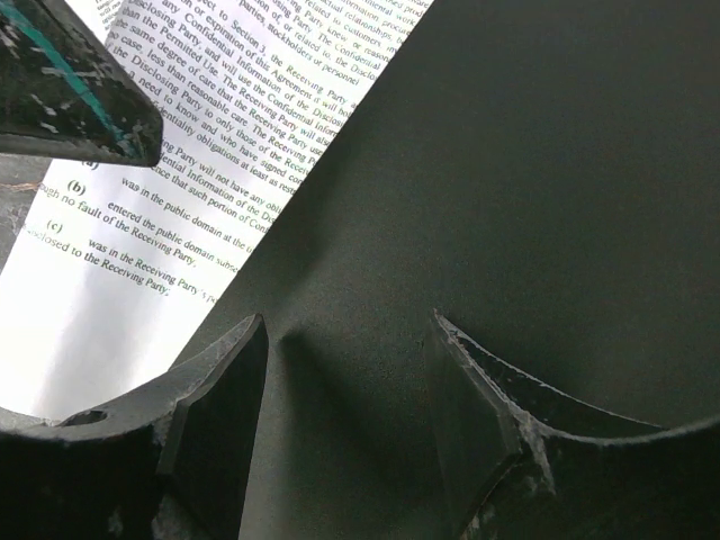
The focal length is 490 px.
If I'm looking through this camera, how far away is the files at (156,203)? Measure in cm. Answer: 18.1 centimeters
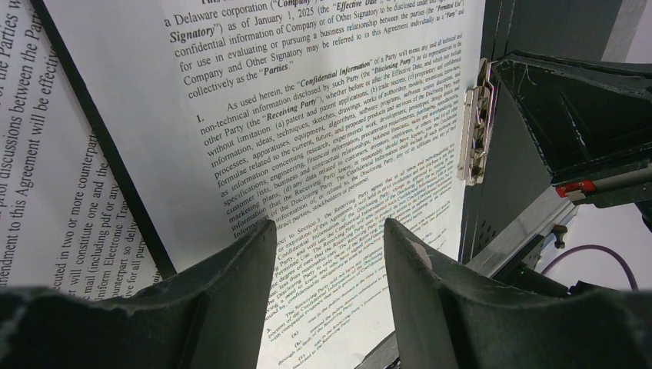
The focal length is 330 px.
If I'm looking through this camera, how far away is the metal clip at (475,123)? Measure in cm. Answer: 22.9 centimeters
